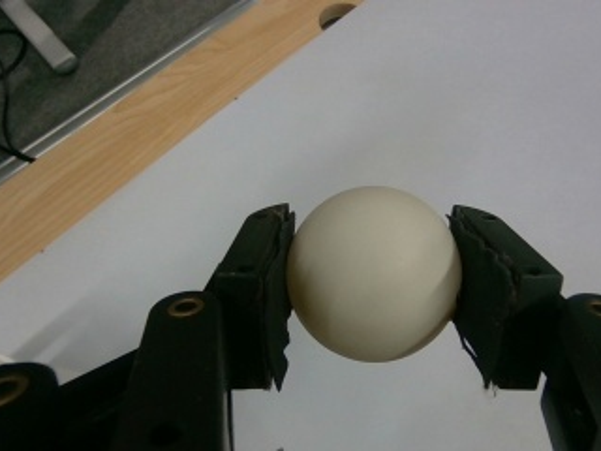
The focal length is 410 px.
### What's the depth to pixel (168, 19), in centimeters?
approximately 134.4 centimeters

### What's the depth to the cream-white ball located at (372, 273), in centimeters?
approximately 8.3 centimeters

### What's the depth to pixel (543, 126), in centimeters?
approximately 33.3 centimeters

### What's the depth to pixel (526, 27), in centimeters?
approximately 37.7 centimeters

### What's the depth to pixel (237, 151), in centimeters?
approximately 35.1 centimeters

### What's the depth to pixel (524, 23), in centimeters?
approximately 37.9 centimeters

